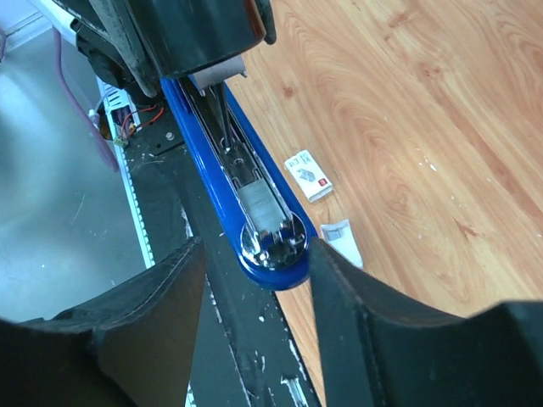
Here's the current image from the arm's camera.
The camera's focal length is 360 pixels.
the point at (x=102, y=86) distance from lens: 21 in
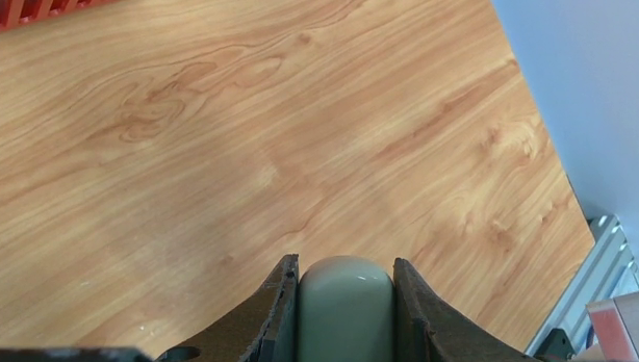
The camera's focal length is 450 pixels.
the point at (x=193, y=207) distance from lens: 12 in
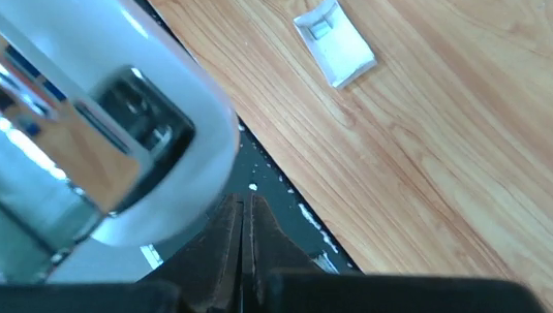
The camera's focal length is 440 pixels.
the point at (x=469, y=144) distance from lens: 10 in
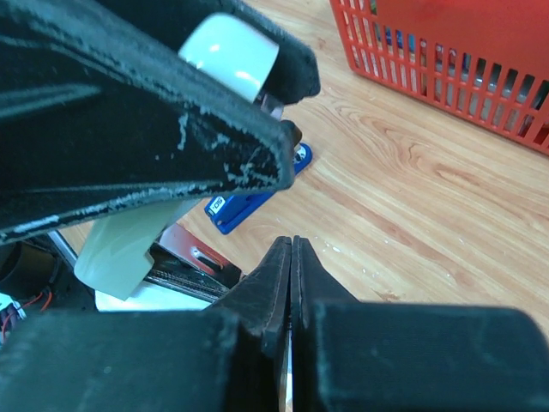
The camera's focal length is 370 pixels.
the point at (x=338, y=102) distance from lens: 20 in
